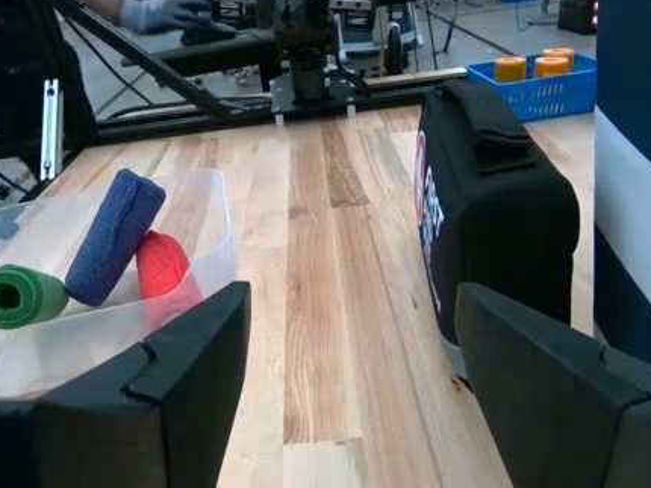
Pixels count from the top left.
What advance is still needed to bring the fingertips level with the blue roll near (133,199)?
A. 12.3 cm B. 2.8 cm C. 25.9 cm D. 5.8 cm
C

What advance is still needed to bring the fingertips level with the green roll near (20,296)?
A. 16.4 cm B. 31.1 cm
A

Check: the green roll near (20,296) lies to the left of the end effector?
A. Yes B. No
A

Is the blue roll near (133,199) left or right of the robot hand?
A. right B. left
B

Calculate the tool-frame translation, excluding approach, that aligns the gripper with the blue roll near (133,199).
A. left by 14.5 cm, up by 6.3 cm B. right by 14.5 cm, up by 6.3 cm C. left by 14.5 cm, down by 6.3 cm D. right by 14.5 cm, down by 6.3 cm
C

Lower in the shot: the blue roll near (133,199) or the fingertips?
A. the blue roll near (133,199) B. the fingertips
B

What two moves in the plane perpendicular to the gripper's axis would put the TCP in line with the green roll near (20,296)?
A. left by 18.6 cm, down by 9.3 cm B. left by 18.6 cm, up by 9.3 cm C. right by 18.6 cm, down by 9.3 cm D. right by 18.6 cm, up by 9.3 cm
A

